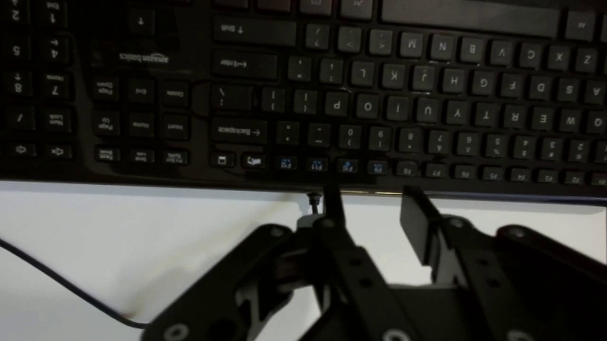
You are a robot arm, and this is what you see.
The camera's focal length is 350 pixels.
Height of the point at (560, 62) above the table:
1.6 centimeters
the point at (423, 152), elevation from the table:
1.8 centimeters
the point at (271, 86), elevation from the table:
1.9 centimeters
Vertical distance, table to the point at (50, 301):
0.0 centimeters
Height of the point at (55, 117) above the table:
2.2 centimeters
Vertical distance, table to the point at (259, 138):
2.2 centimeters
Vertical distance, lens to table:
22.9 centimeters
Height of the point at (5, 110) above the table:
2.2 centimeters
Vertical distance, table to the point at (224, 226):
0.0 centimeters
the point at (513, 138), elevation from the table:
1.9 centimeters
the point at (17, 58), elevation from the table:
2.0 centimeters
